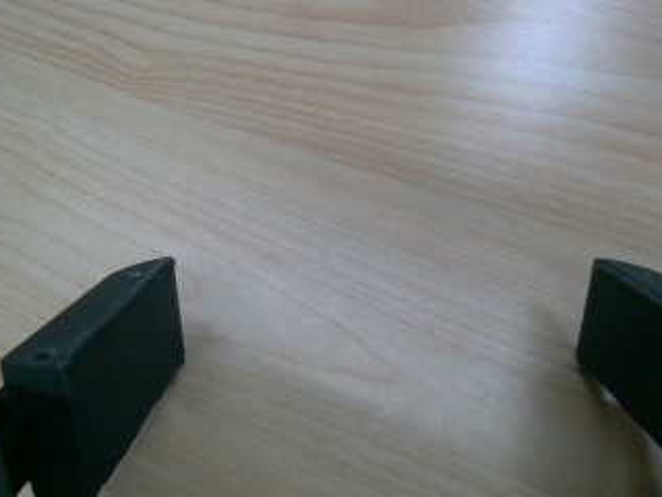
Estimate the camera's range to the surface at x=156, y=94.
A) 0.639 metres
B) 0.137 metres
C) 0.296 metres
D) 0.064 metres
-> B
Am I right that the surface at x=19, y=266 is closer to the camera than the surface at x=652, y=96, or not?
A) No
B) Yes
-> B
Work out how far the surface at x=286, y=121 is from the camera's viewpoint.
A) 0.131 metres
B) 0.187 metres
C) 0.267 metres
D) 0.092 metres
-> A
